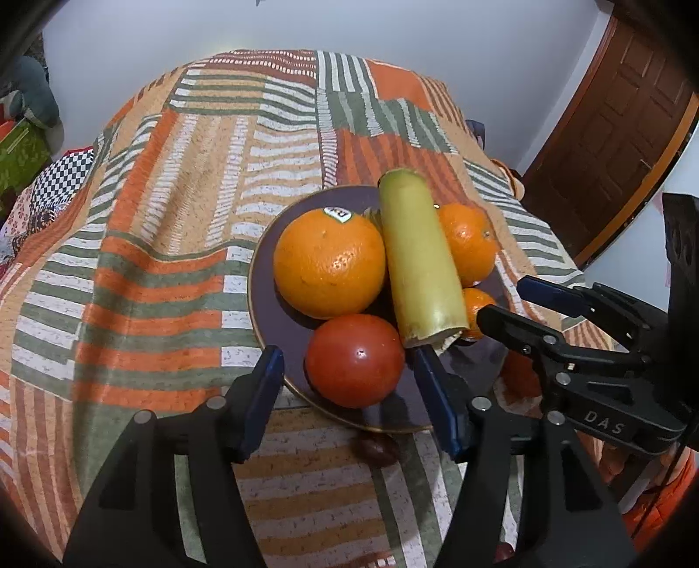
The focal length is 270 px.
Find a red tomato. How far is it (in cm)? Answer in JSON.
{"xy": [354, 361], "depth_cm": 11.8}
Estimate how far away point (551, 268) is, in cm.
27.0
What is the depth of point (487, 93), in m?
1.140
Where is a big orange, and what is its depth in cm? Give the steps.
Location: (330, 262)
Edge pixels: (273, 275), (385, 250)
Size in pixels = √((385 − 273)² + (275 − 250)²) = 115 px
True size ≈ 6.3 cm
Distance from the camera = focal length × true size ÷ size in pixels = 270 × 6.3 ÷ 115 = 14.8 cm
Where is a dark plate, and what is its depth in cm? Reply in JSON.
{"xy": [271, 323], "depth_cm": 14.9}
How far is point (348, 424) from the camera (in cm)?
13.1
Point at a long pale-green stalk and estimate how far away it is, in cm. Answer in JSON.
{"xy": [420, 258], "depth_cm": 13.0}
